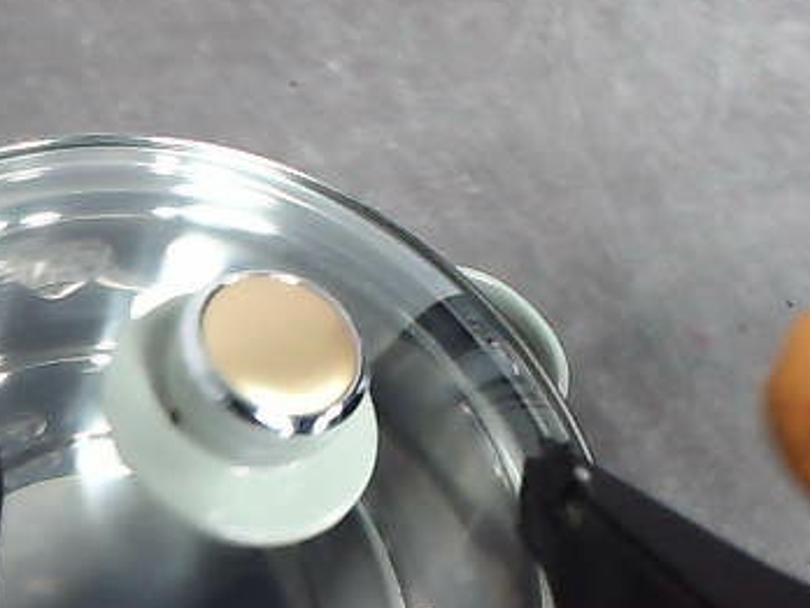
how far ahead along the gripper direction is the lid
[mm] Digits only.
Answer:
194
